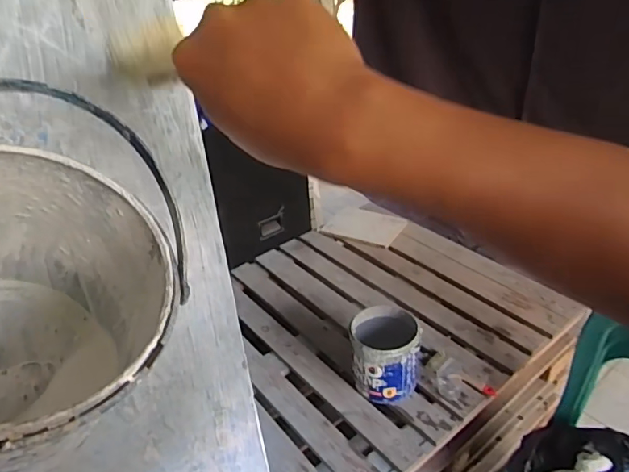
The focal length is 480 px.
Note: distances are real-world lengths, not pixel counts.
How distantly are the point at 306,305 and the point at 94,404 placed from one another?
4.723 feet

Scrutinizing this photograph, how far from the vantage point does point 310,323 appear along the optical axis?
1570mm

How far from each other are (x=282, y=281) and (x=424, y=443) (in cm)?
80.4

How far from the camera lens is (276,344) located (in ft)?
4.973

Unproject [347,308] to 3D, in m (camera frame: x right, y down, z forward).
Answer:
(0.115, 0.249, 1.658)

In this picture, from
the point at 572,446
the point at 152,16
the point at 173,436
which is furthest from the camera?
the point at 572,446

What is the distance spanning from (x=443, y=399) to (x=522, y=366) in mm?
274

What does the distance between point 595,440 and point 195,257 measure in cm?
105.7

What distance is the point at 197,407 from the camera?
59.7 centimetres

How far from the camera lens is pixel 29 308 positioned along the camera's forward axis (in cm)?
36.9

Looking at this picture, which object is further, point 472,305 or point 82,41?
point 472,305

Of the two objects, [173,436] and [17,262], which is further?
[173,436]

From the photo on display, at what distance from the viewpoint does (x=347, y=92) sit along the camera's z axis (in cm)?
23.8

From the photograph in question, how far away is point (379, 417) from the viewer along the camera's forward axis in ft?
4.110

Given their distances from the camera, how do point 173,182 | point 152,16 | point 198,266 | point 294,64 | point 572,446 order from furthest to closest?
point 572,446, point 198,266, point 173,182, point 152,16, point 294,64

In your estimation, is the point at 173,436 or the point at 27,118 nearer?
the point at 27,118

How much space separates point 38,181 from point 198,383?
0.367 m

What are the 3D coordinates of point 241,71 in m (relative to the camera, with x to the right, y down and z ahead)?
(-0.038, -0.085, 0.249)

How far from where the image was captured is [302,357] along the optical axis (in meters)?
1.452

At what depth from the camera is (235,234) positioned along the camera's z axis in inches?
72.14

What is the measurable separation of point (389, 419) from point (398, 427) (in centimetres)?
3.7

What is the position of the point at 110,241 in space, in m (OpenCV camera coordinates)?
(-0.132, 0.004, 0.312)

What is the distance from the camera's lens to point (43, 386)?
0.344 meters
